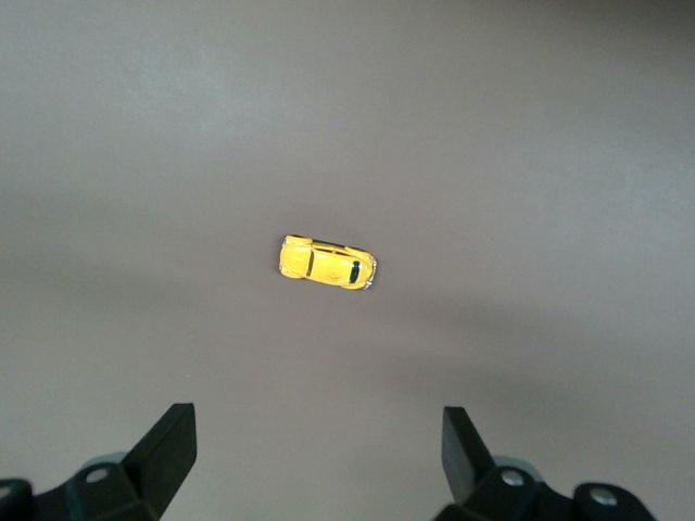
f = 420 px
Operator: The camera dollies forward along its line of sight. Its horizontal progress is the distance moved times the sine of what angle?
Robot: 10°
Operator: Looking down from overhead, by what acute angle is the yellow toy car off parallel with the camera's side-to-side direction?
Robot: 11°
